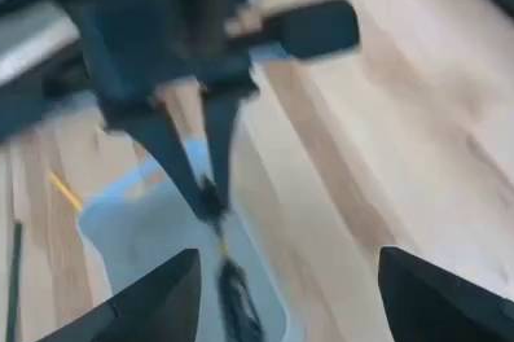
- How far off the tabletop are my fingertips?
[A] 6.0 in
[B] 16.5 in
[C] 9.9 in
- [C]
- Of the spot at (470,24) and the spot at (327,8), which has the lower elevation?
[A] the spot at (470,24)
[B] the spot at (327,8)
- [A]
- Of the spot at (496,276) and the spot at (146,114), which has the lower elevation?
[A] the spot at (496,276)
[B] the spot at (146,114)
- [A]
